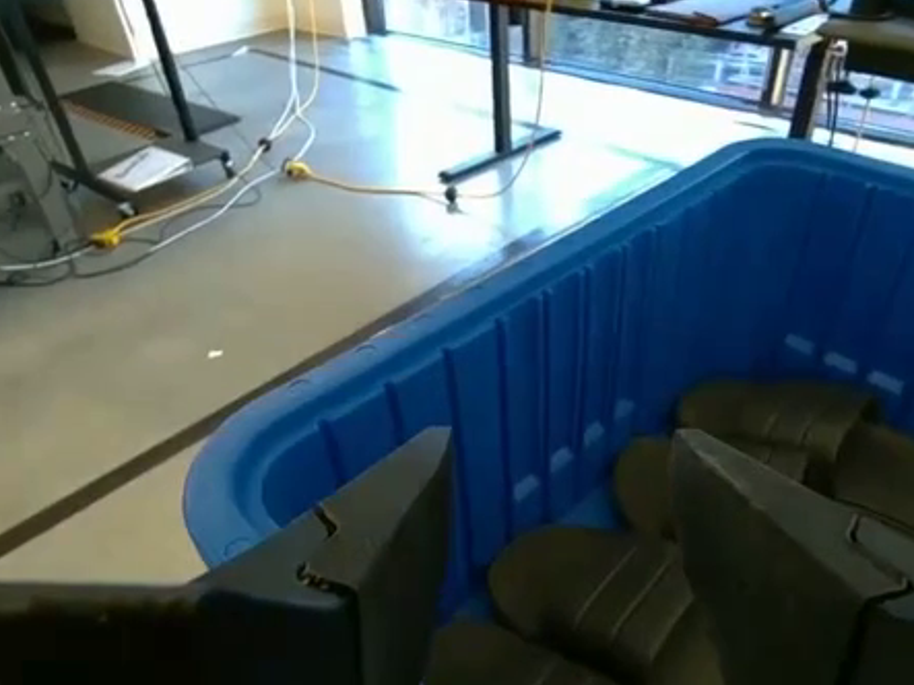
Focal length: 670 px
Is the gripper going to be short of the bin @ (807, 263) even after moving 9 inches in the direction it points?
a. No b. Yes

b

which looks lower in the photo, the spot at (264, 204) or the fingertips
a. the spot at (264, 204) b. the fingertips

b

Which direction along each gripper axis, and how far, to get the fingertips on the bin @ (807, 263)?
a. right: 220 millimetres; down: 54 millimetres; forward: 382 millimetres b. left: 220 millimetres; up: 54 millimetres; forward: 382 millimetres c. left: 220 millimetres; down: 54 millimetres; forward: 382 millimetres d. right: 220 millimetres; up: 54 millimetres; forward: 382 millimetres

a

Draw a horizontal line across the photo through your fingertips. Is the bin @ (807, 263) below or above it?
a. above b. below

a

